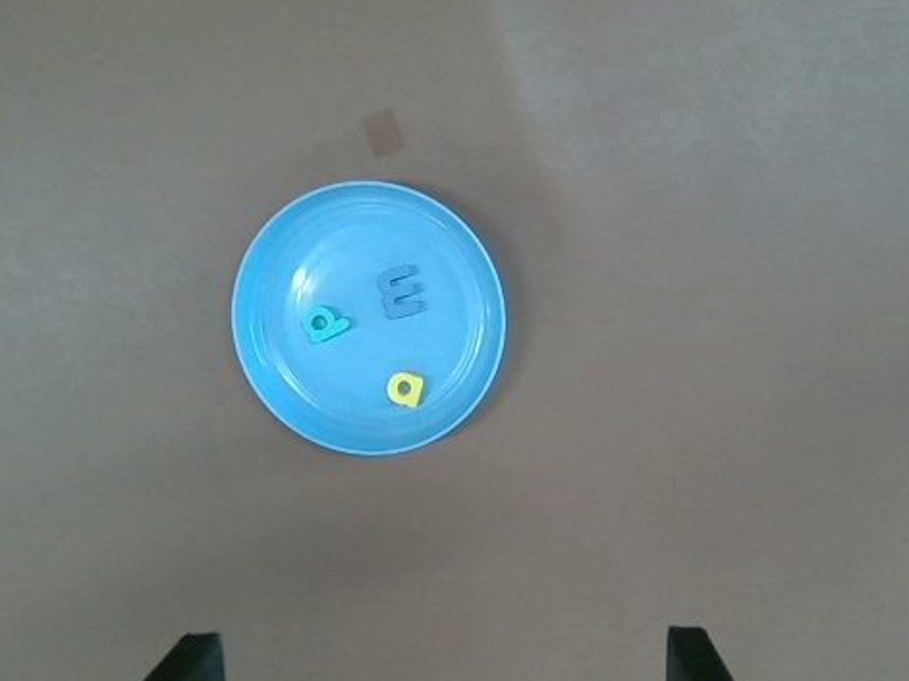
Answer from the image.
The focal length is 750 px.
Relative to the TCP, is the blue plate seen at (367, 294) off to the right?
a) Yes b) No
-> b
From the wrist camera's point of view, how high or low is the blue plate relative to the gripper's aim?
a) 77 mm down b) 77 mm up
-> b
